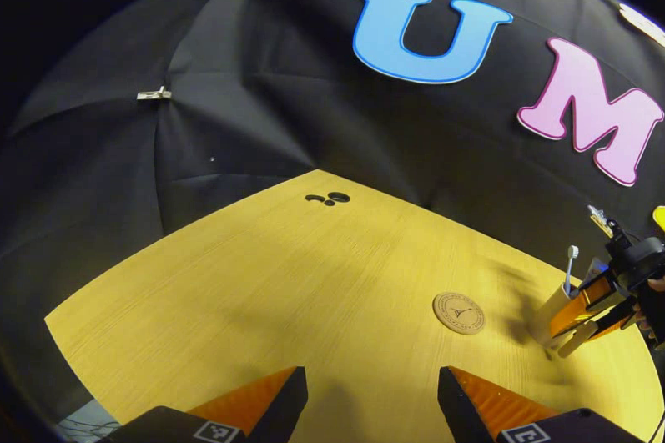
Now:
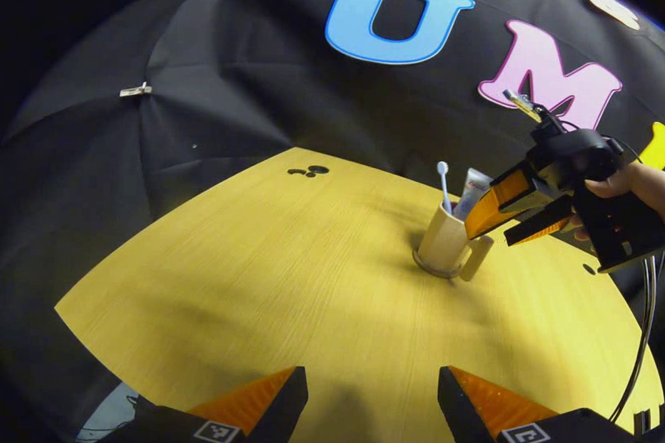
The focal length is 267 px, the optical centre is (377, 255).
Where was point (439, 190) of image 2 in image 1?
[467, 228]
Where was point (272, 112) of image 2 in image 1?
[295, 129]
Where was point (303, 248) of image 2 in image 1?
[307, 291]
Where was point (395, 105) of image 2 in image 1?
[426, 130]
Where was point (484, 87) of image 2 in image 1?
[524, 113]
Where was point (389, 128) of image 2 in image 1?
[418, 155]
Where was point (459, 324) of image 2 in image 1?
hidden
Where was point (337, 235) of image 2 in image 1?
[348, 277]
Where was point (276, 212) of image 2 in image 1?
[284, 244]
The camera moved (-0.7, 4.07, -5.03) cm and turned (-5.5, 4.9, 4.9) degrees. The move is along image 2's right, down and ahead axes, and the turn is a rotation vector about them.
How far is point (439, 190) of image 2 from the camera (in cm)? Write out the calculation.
Match in image 1: (467, 228)
Lens distortion: too large to triangulate
Estimated depth ≈ 73.0 cm
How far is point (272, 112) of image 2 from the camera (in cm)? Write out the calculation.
Match in image 1: (295, 129)
Lens distortion: too large to triangulate
Estimated depth ≈ 58.5 cm
